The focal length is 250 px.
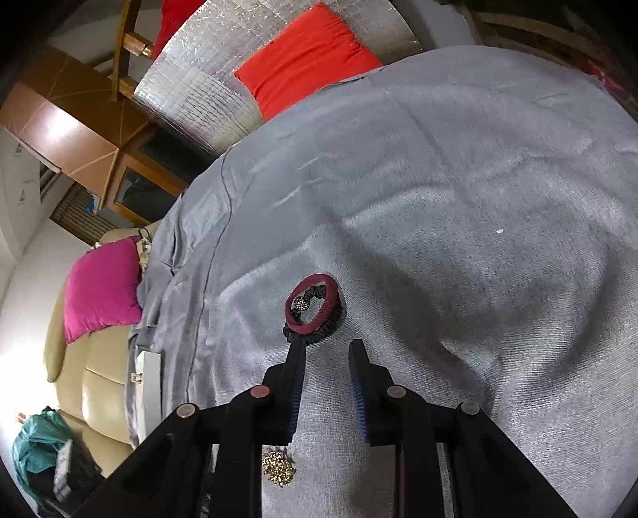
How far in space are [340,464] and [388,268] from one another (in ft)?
0.503

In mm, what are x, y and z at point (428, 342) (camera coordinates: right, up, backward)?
(66, -38, -141)

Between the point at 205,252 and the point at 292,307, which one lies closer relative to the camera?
the point at 292,307

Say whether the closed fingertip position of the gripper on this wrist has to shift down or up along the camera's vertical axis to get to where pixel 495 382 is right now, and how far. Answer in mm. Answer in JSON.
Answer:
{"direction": "down", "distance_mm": 18}

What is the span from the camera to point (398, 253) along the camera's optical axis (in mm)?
187

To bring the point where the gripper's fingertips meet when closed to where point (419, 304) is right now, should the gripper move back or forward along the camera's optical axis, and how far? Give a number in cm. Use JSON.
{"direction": "forward", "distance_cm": 2.9}

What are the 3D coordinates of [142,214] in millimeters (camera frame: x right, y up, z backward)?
(-910, 335, -962)

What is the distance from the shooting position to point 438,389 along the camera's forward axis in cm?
12.2

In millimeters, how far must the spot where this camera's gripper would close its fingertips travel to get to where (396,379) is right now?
56

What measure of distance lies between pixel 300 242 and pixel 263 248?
80 millimetres

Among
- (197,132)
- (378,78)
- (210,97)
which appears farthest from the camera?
(197,132)

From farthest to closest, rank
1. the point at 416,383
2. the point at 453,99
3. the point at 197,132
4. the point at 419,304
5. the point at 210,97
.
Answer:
1. the point at 197,132
2. the point at 210,97
3. the point at 453,99
4. the point at 419,304
5. the point at 416,383

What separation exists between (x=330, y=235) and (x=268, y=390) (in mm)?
183

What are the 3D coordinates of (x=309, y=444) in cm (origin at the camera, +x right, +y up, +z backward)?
(-1.0, -12.9, -16.3)

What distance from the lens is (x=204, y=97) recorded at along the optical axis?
27.09 inches

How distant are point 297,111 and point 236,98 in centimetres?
44.6

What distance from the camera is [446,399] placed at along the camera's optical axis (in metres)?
0.115

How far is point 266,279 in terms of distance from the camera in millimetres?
289

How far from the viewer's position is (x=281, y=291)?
0.261 m

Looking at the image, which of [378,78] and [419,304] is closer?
[419,304]

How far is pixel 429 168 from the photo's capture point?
7.97 inches

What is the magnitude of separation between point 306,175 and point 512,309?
1.051 feet

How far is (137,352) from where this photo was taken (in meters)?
0.573

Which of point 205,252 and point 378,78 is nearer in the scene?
point 378,78

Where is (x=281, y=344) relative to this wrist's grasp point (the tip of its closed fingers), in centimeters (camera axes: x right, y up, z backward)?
(-4.0, -2.4, -9.8)

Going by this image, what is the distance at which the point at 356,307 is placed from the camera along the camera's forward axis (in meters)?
0.188

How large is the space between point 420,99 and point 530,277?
285 millimetres
